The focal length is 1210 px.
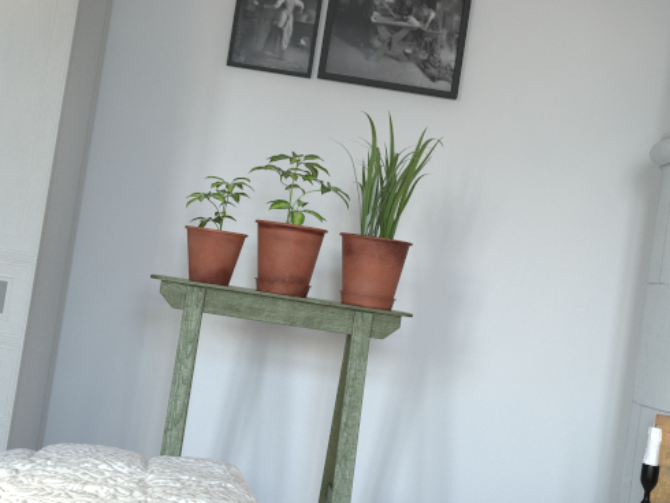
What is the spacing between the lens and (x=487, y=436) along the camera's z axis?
11.8 feet

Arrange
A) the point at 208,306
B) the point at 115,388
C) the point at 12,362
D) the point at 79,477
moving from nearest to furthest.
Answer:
the point at 79,477
the point at 12,362
the point at 208,306
the point at 115,388

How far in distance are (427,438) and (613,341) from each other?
0.62 metres

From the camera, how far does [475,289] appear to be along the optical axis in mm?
3598

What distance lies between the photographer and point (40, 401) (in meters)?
3.23

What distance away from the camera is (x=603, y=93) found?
11.9ft

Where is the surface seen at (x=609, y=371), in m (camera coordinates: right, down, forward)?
(0.80, 0.35, 3.63)

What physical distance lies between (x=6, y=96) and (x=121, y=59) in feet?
2.60

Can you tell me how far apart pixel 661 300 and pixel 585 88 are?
773 mm

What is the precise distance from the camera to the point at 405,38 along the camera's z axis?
11.7 feet

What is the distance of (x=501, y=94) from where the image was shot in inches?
142

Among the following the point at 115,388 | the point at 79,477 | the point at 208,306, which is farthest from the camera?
the point at 115,388

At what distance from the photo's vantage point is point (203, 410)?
139 inches

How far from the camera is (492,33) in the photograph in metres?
3.60

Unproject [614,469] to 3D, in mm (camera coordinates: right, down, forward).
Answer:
(815, 635, 3635)

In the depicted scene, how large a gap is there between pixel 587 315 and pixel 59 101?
171cm

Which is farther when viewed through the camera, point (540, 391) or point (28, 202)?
point (540, 391)

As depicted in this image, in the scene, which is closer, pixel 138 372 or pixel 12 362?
pixel 12 362

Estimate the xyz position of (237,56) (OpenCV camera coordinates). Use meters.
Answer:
(-0.29, -0.57, 3.53)

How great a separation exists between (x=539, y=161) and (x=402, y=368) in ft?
2.40

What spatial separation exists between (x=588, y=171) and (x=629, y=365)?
0.58 metres

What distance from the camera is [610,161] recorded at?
3632 mm
